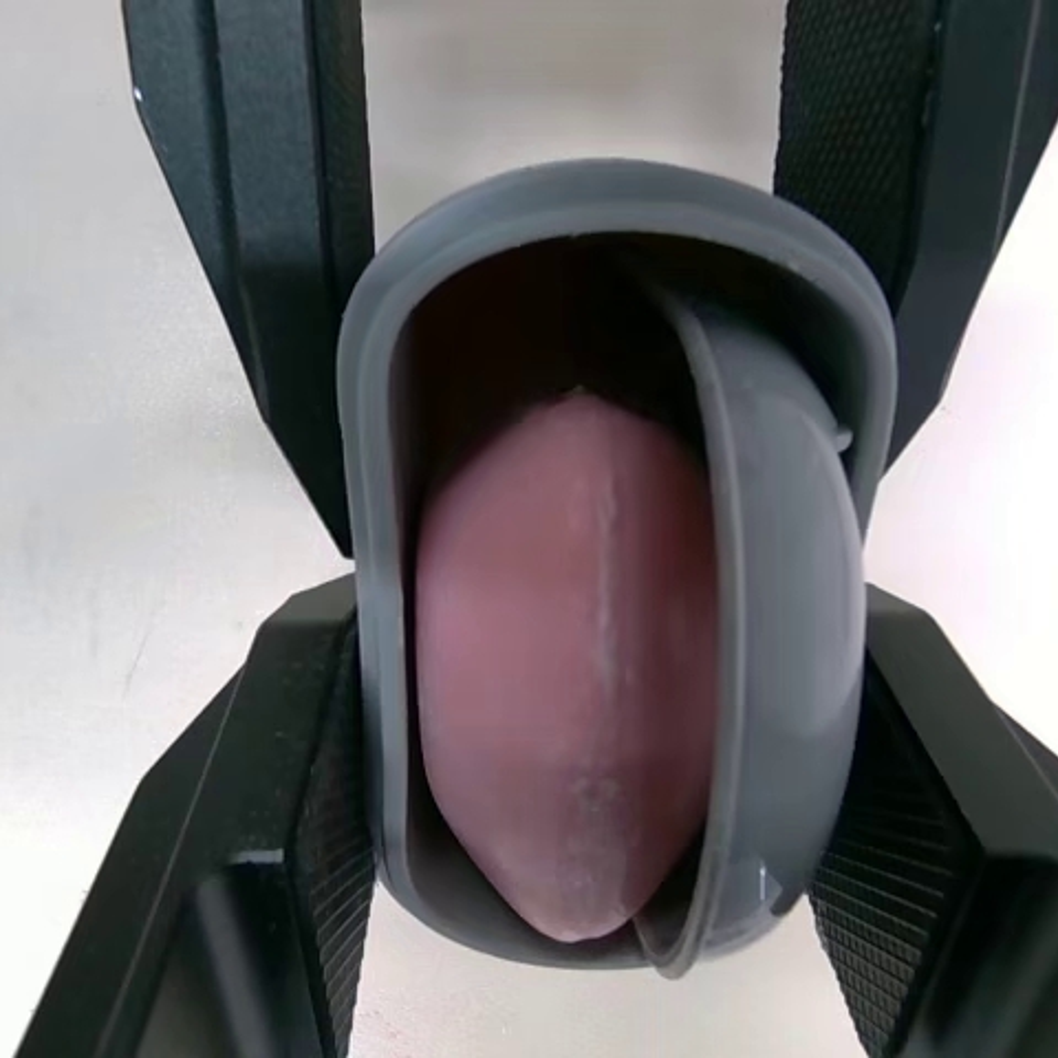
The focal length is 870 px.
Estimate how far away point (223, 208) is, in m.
0.066
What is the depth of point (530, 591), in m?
0.059
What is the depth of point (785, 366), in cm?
6.2
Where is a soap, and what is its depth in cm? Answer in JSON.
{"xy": [585, 686], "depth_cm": 5.8}
